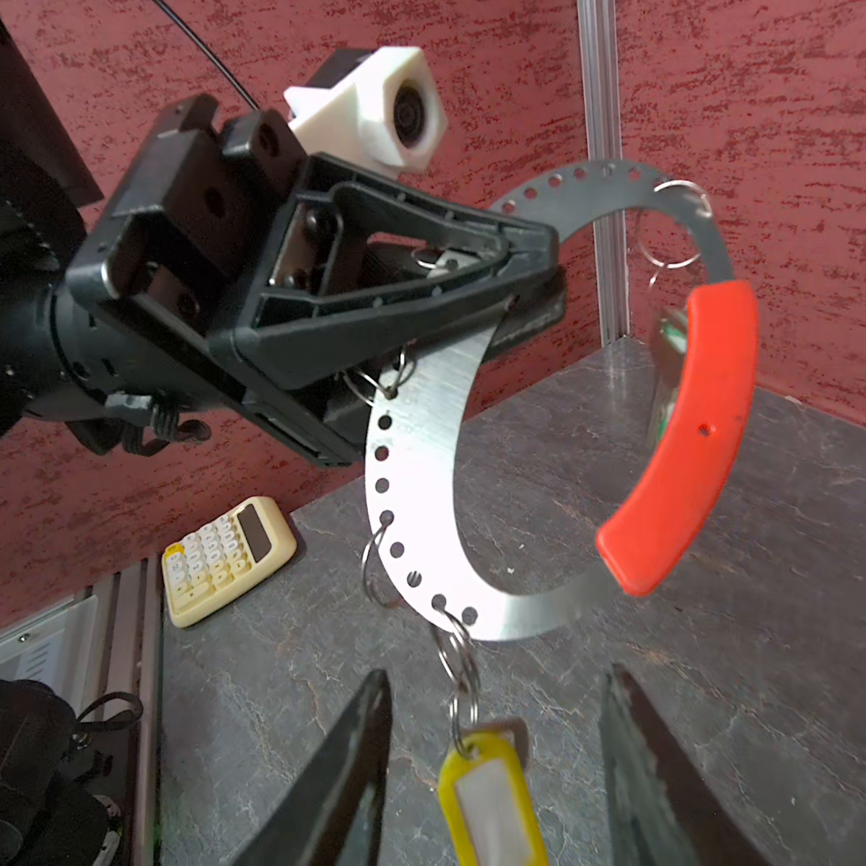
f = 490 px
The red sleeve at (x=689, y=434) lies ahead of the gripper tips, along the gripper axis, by 3.5 cm.
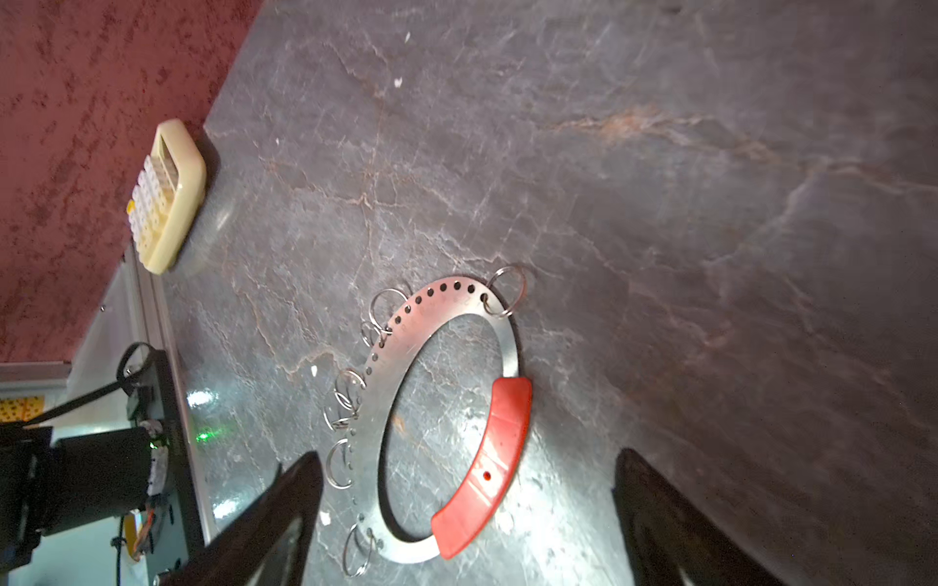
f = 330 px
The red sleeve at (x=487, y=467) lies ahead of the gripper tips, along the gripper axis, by 3.1 cm.
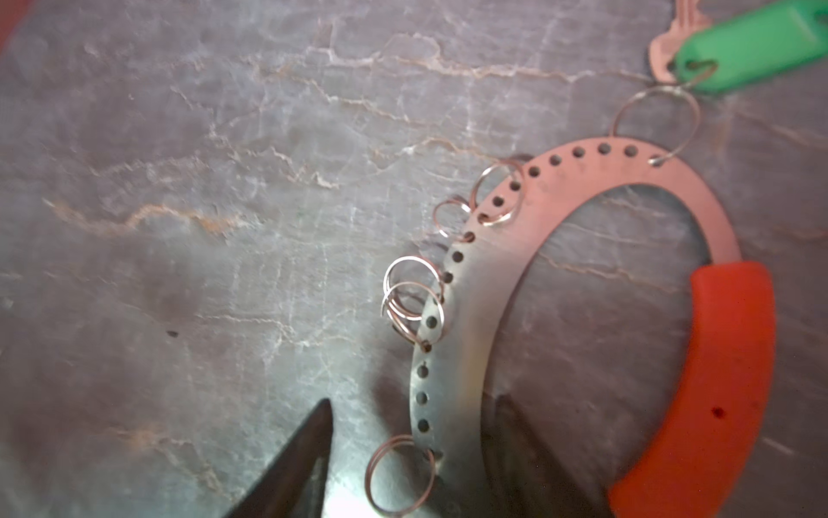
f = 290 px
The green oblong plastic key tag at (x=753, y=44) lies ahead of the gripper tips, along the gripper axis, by 5.3 cm.
